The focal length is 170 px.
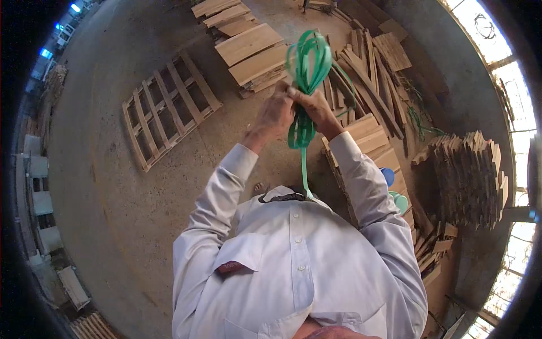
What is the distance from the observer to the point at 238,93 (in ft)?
4.86

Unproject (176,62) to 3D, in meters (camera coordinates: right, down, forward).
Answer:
(-1.114, -1.297, 1.374)

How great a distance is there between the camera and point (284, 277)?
0.22 m

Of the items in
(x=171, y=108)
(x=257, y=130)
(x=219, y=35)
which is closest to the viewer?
(x=257, y=130)

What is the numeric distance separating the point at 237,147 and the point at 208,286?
0.868 feet

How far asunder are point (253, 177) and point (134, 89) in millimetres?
1926

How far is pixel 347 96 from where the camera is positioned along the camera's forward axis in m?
1.40

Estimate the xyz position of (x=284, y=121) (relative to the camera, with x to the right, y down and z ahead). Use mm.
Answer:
(16, -118, 347)

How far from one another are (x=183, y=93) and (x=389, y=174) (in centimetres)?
188.7

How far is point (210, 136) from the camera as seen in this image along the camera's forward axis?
1528mm

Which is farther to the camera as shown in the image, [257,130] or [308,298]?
[257,130]

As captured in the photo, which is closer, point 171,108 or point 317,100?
point 317,100

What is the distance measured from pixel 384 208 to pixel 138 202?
2.21 metres

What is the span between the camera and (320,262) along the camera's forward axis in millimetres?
250

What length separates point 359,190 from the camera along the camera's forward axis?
36.4 centimetres

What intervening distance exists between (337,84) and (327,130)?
1438 mm

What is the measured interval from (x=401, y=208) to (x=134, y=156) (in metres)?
2.53

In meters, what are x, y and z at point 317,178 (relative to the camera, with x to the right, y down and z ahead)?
(0.371, 0.005, 1.528)

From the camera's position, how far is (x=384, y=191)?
0.34 metres

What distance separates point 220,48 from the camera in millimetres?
896

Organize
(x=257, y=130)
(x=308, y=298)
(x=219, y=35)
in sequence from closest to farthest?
(x=308, y=298) → (x=257, y=130) → (x=219, y=35)

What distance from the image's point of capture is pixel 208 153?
149.7 cm

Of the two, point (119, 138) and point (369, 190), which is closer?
point (369, 190)
